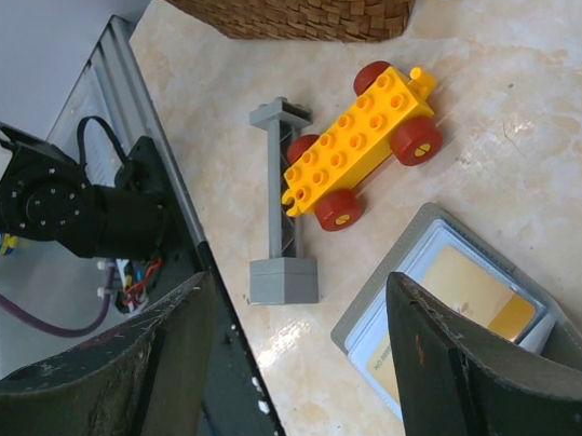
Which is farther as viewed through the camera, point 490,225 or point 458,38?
point 458,38

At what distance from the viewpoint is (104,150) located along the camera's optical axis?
55.2cm

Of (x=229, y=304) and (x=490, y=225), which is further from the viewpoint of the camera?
(x=229, y=304)

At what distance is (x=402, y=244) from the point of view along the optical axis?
261mm

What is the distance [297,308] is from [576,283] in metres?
0.173

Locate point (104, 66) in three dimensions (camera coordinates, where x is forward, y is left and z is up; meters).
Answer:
(0.592, 0.232, 0.189)

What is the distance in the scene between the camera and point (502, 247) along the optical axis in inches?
8.98

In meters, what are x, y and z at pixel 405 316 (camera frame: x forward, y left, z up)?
(0.119, -0.030, -0.025)

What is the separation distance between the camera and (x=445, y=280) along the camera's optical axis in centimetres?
23.4

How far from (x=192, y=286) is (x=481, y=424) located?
8.1 cm

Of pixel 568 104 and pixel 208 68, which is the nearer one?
pixel 568 104

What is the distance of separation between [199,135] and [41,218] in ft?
0.494

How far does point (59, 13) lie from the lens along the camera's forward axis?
56.7 cm

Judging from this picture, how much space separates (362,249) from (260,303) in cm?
7.3

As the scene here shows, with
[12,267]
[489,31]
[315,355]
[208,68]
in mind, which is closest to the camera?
[489,31]

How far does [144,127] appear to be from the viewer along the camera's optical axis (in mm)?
497

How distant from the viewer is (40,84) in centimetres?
62.2

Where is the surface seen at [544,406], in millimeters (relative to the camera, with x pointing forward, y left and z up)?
(49, -28, -21)

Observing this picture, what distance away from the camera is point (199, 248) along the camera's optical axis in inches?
15.88

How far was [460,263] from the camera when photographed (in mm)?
229

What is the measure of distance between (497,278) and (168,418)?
0.559 ft

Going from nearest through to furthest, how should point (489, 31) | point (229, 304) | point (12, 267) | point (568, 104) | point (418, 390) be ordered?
point (418, 390), point (568, 104), point (489, 31), point (229, 304), point (12, 267)

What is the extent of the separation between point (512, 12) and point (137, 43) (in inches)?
16.82
